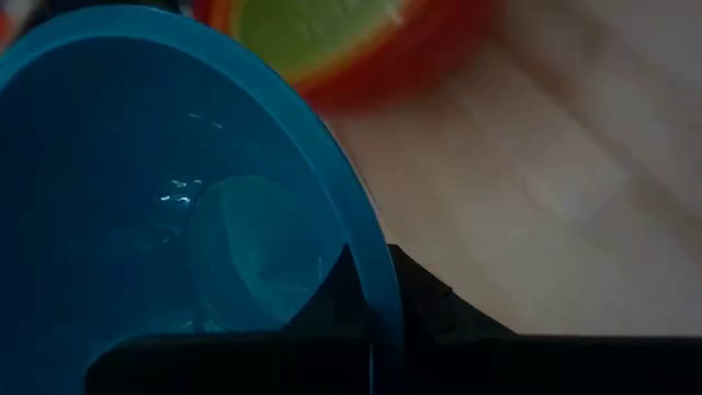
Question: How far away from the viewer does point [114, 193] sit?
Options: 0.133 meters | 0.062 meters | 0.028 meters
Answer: 0.133 meters

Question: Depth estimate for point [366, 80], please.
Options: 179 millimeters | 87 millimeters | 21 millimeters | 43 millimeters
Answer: 179 millimeters

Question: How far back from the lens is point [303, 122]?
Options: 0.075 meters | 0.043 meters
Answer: 0.075 meters

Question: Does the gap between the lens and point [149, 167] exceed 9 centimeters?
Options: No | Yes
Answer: Yes

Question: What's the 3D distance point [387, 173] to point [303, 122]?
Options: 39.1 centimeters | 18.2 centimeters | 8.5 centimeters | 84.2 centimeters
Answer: 18.2 centimeters

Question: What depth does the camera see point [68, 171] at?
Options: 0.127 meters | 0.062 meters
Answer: 0.127 meters

